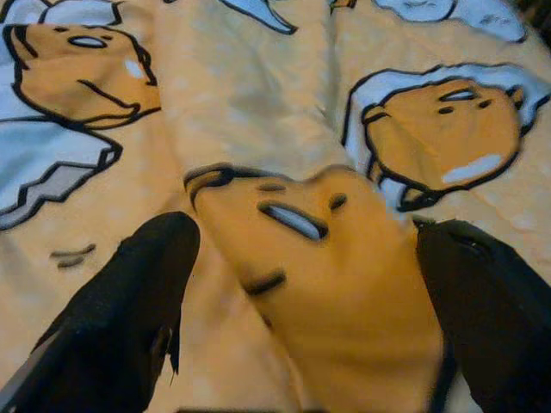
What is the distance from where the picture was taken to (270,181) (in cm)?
16.7

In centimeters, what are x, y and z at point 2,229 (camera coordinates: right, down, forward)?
(-18.8, 1.3, 23.7)

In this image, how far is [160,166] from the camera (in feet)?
0.90

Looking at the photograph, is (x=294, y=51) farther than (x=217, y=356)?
Yes

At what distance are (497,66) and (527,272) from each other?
0.33 m

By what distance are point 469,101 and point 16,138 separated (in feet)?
1.21

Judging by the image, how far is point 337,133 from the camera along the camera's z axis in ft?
0.92

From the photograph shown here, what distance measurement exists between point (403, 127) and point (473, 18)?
21.6 centimetres

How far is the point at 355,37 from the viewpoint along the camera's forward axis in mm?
364

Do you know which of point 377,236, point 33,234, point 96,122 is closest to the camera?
point 377,236

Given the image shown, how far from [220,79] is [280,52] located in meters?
0.09

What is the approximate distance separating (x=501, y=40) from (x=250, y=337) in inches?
15.20

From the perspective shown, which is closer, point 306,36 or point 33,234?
point 33,234

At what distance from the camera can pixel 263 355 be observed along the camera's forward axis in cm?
19.7

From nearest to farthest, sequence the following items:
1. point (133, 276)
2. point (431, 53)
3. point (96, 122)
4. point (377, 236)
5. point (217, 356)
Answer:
1. point (133, 276)
2. point (377, 236)
3. point (217, 356)
4. point (96, 122)
5. point (431, 53)

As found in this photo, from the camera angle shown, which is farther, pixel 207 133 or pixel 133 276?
pixel 207 133

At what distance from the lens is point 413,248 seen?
10.7 cm

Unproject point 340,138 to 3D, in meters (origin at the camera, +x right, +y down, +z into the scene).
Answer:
(0.049, -0.056, 0.277)

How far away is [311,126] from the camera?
240mm

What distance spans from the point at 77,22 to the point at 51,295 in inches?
11.10

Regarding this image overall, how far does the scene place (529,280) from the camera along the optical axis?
69mm

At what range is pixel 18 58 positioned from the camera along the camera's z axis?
12.11 inches

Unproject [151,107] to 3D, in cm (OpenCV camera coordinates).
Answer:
(-11.2, -9.0, 30.9)
